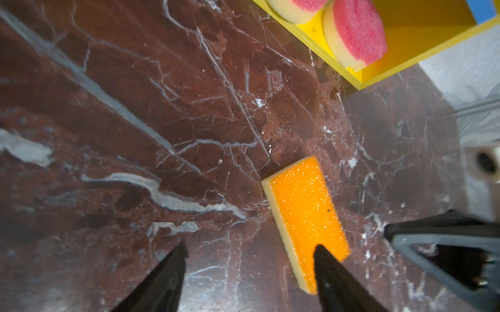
Input: Please estimate how far the orange-faced sponge at (295, 190) lies ahead of the gripper tips along its pointing axis.
Output: About 8 centimetres
Input: The orange-faced sponge at (295, 190), left or right of the fingertips, and how much?
Output: 5 centimetres to the right
